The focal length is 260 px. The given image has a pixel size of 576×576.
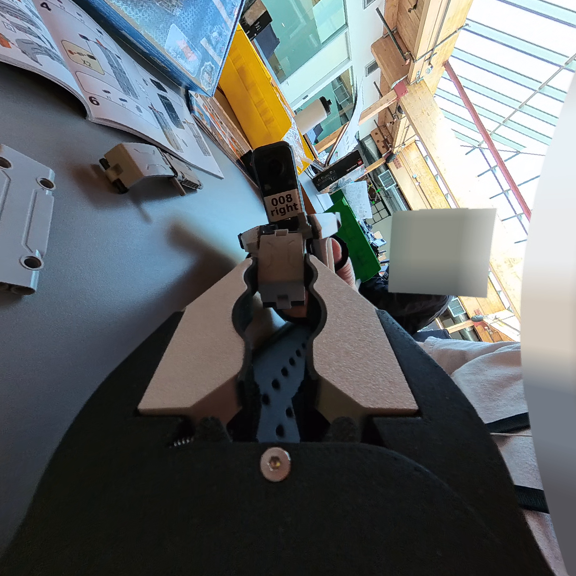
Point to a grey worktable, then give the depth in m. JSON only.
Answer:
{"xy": [107, 290], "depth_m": 0.139}

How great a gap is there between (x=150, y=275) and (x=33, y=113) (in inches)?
4.40

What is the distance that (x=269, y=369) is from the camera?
0.681 feet

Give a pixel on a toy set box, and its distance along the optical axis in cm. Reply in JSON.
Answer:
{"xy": [174, 14], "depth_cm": 26.2}

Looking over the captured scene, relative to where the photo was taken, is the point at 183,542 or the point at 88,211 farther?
the point at 88,211

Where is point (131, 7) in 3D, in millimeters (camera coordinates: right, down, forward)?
(-142, -256, 230)

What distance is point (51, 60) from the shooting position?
15.2cm

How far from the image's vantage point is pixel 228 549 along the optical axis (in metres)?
0.041

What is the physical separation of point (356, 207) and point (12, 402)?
183.6cm

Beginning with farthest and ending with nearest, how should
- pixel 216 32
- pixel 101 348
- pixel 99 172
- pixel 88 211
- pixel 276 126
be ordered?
pixel 276 126 → pixel 216 32 → pixel 99 172 → pixel 88 211 → pixel 101 348

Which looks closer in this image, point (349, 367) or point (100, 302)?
point (349, 367)

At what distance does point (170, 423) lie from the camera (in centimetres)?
6.1

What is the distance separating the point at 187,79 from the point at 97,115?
0.200 meters

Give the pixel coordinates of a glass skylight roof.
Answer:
(518, 48)

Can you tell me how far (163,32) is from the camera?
0.262 meters

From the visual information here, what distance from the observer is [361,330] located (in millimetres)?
86

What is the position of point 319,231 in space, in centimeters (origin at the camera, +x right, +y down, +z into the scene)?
(1.9, -3.4, 15.4)

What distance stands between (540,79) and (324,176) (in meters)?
6.694

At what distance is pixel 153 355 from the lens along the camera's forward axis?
7.7 cm

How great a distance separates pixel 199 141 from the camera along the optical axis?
336 millimetres

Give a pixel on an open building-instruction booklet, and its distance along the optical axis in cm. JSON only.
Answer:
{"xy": [83, 61], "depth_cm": 19.3}
